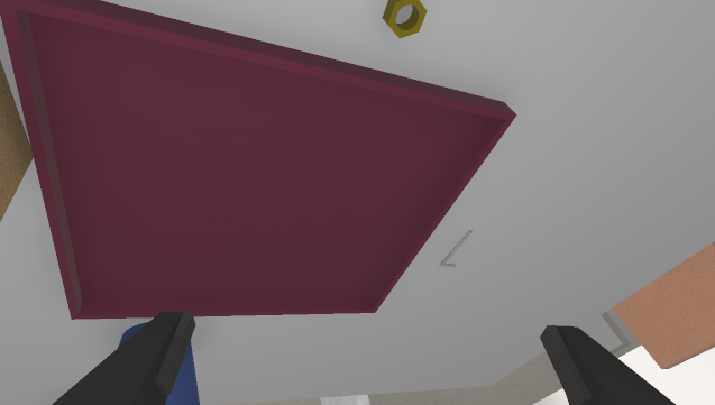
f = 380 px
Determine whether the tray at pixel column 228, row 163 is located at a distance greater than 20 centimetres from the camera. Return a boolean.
True
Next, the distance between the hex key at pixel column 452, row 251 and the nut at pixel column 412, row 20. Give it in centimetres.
24.6 centimetres
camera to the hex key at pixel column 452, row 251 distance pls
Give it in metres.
0.401 metres
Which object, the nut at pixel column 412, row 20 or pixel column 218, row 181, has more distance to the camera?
Pixel column 218, row 181
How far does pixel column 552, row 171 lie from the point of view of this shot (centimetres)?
35.3 centimetres
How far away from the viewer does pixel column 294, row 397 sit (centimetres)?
59.0 centimetres
